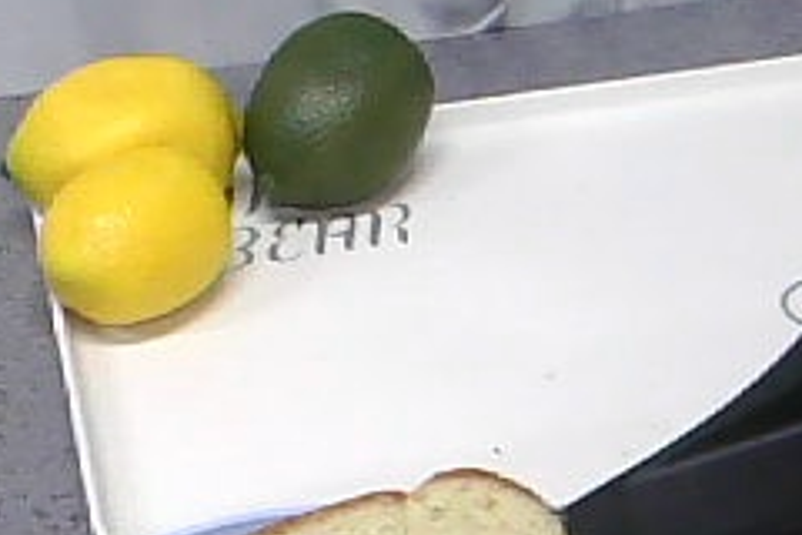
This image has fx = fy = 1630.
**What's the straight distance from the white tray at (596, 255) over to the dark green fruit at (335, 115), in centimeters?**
It's about 11.1 centimeters.

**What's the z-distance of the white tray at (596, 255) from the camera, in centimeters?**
About 61.8 centimeters.

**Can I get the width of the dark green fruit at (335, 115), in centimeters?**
About 6.3 centimeters across.

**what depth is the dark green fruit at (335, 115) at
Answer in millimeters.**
The camera is 610 millimeters from the dark green fruit at (335, 115).

